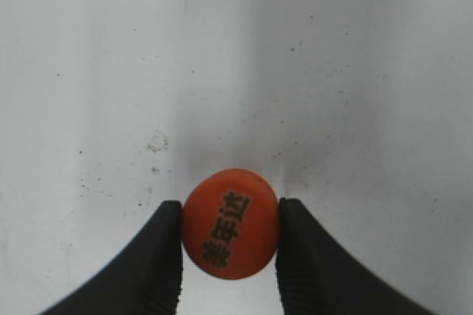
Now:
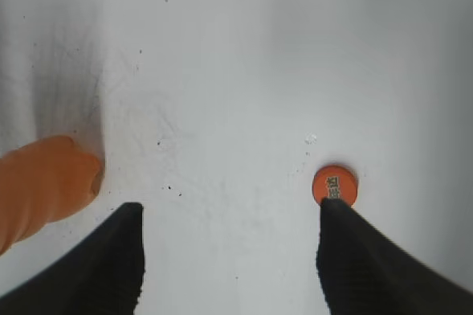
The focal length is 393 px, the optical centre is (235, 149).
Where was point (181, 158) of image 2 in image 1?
out of view
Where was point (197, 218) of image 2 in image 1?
out of view
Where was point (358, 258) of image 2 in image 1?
on the gripper
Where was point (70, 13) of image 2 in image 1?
out of view
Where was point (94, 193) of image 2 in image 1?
out of view
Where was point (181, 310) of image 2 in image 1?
out of view
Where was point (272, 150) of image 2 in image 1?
[84, 165]
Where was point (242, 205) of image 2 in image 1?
[39, 278]
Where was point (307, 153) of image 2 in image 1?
[147, 164]
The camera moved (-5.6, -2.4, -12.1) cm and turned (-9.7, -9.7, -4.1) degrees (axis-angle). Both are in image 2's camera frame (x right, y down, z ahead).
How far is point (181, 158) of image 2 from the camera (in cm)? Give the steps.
In image 1: out of view, so can't triangulate
Estimated depth: about 29.4 cm
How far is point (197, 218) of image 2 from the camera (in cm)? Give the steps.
In image 1: out of view, so can't triangulate
Estimated depth: about 30.3 cm
